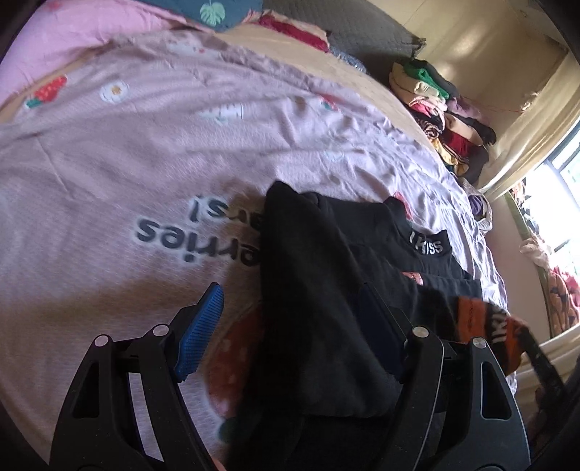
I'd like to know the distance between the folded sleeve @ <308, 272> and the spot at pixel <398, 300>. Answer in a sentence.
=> The real-world distance between the folded sleeve @ <308, 272> and the spot at pixel <398, 300> is approximately 9.9 centimeters.
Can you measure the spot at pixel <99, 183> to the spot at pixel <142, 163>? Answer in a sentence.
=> Between the spot at pixel <99, 183> and the spot at pixel <142, 163>, the distance is 4.0 centimeters.
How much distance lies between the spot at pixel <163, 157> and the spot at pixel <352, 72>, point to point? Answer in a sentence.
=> The estimated distance from the spot at pixel <352, 72> to the spot at pixel <163, 157> is 128.7 centimeters.
